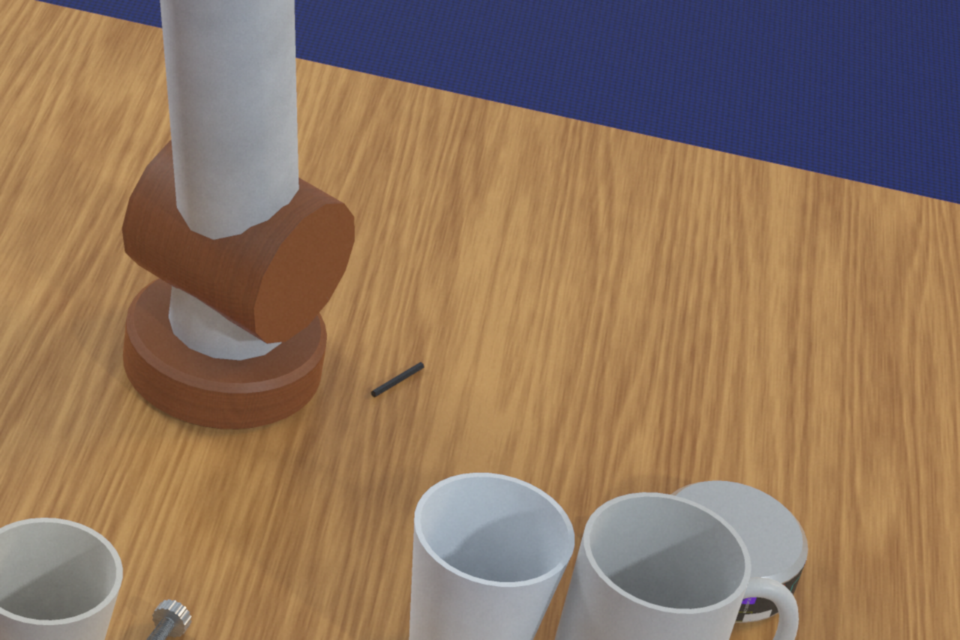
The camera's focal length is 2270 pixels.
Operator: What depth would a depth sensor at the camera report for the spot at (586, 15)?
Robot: Roughly 345 cm.
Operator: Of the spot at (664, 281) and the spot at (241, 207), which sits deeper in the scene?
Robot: The spot at (664, 281).
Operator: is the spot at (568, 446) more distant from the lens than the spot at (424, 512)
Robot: Yes.
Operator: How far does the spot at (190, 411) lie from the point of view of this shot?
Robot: Roughly 129 cm.
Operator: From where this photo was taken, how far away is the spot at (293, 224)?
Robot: Roughly 123 cm.
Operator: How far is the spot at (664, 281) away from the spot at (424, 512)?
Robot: Roughly 40 cm.
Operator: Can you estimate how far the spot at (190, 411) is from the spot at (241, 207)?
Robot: Roughly 14 cm.
